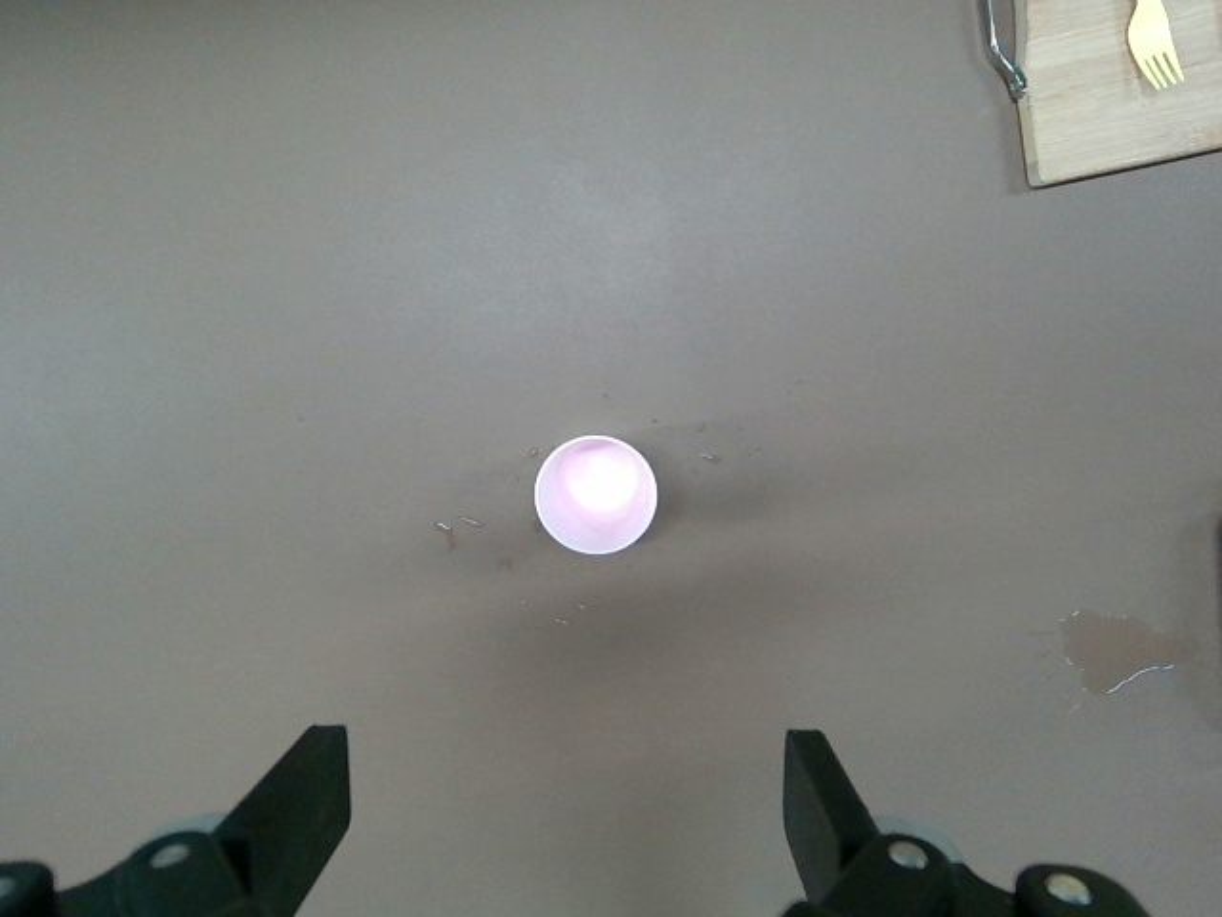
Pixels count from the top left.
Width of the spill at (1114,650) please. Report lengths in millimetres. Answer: 55
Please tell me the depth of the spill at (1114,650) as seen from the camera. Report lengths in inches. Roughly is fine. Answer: 22
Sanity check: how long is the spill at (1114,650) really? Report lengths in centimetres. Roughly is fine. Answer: 9
